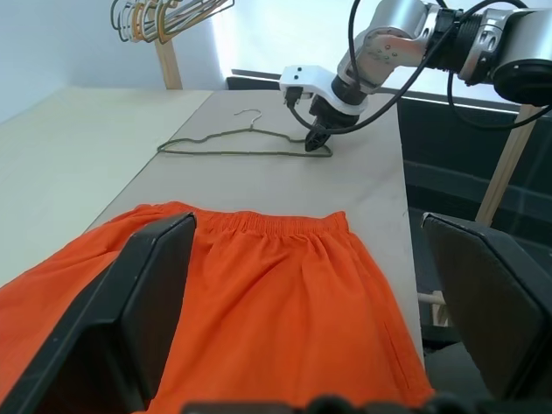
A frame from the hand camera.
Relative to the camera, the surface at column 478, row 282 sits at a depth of 77 mm.
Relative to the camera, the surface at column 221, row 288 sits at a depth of 329 mm.
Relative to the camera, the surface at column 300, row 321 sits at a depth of 298 mm.
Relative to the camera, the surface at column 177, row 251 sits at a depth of 86 mm.
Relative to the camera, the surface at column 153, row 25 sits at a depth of 682 mm.
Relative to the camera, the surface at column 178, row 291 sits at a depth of 87 mm.
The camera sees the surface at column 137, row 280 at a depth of 66 mm.
